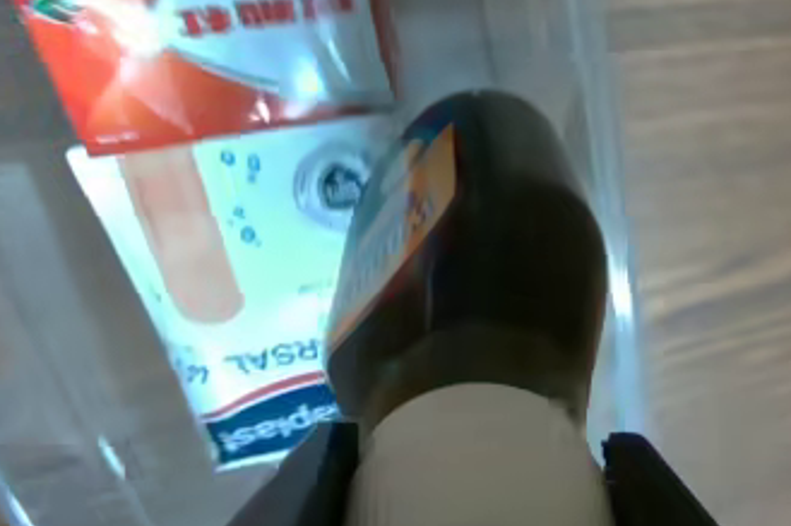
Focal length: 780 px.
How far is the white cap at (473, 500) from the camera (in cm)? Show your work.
Real span ~ 2.5 cm
Edges: (352, 500), (607, 500)
Span in the image = 607 - 352 = 255 px
Depth = focal length * real span / span in the image = 780 * 2.5 / 255 = 7.6 cm
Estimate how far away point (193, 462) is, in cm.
28.3
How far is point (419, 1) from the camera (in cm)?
22.0
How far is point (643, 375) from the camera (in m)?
0.286
